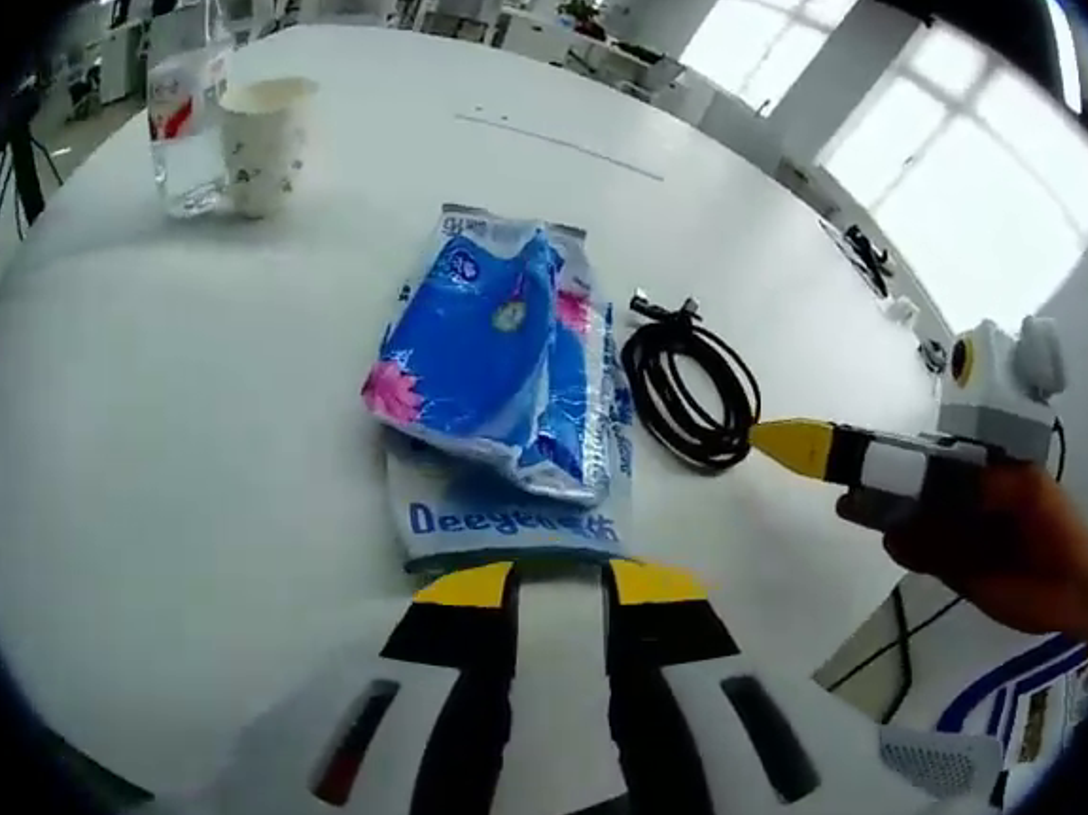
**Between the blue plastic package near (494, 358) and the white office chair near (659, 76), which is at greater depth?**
the white office chair

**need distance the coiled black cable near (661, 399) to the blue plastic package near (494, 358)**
approx. 11.3 cm

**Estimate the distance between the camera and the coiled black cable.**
approx. 23.3 cm

